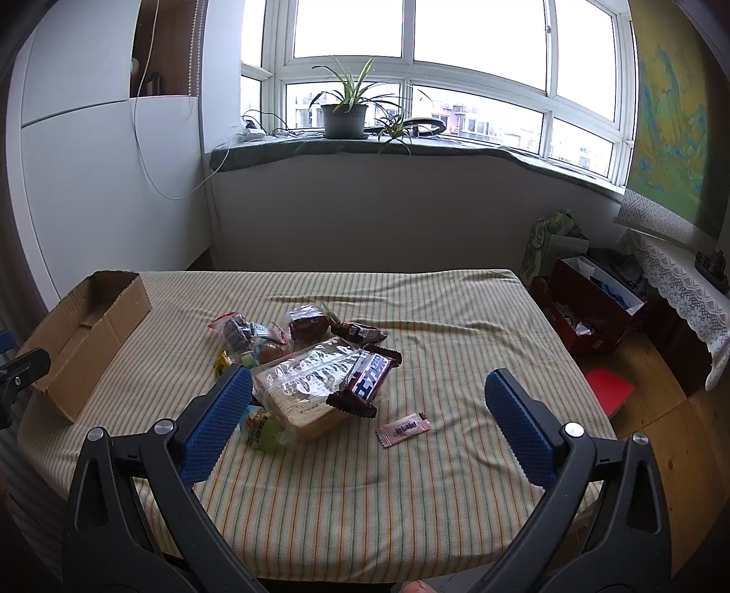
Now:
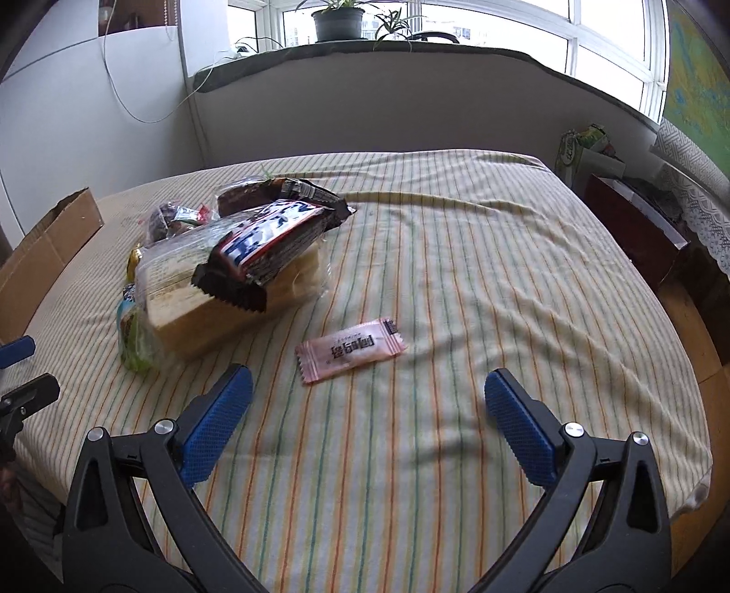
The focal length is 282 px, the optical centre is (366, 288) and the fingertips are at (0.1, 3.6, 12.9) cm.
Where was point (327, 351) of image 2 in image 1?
[393, 430]
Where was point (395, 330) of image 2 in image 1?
[425, 417]
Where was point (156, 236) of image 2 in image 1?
[238, 347]
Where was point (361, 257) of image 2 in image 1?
[398, 374]
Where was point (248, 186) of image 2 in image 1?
[314, 318]
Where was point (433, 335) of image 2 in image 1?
[443, 419]
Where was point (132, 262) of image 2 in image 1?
[221, 365]
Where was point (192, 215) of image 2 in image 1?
[266, 332]
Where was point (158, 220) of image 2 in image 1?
[237, 333]
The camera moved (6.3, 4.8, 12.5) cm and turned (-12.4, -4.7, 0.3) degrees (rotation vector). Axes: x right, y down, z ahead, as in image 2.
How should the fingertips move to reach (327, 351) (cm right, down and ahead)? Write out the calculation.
Same point in image 1: (393, 430)
Lens distortion: small
With the camera's turn undone = (393, 430) rotated by (12.4, 4.7, -0.3) degrees = (414, 361)
Parallax in x = 414 - 327 = 87 px
Pixels from centre = 414 - 366 = 48 px
Depth = (focal length × move right - pixels from centre × move ahead) / parallax = (282 × 6.3 - 48 × 12.5) / 87 = (1776.6 - 600) / 87 = 1176.6 / 87 = 13.5 cm
Right of the camera = (x - centre x) × depth / focal length = (327 - 366) × 13.5 / 282 = -1.9 cm
Down from the camera = (y - centre y) × depth / focal length = (351 - 288) × 13.5 / 282 = 3.0 cm
From the fingertips = (right, down, depth) - fingertips = (-1.9, 3.0, 13.5) - (0.1, 3.6, 12.9) = (-2.0, -0.6, 0.6) cm
If I closed now, would that point be between the fingertips? maybe
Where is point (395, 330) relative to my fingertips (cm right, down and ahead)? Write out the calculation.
Same point in image 1: (425, 417)
Lens distortion: too large to triangulate
Depth ≈ 13.7 cm
Right of the camera = (x - centre x) × depth / focal length = (395 - 366) × 13.7 / 282 = 1.4 cm
Down from the camera = (y - centre y) × depth / focal length = (330 - 288) × 13.7 / 282 = 2.0 cm
From the fingertips = (right, down, depth) - fingertips = (1.4, 2.0, 13.7) - (0.1, 3.6, 12.9) = (1.3, -1.6, 0.8) cm
If I closed now, would that point be between the fingertips? maybe
